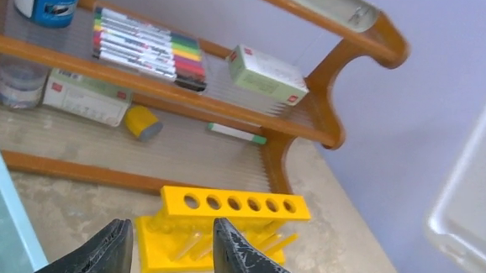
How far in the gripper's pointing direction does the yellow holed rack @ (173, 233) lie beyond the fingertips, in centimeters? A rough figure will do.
I'd say 18 centimeters.
